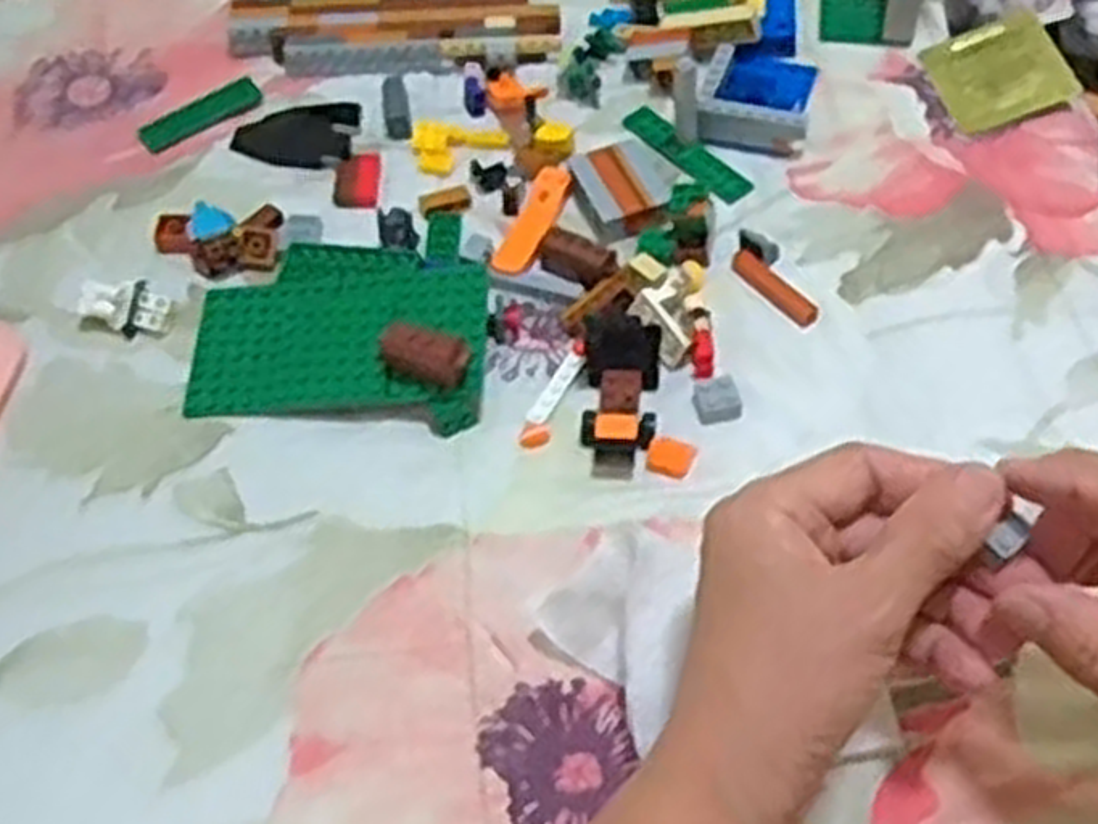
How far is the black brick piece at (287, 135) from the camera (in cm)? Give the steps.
Edges: (229, 144), (357, 133)
Actual size ≈ 6.3 cm
Size in pixels = sqrt((357 - 229)^2 + (144 - 133)^2) = 128 px
Focal length ≈ 1270 px
Depth = focal length * actual size / size in pixels = 1270 * 6.3 / 128 = 62.5 cm
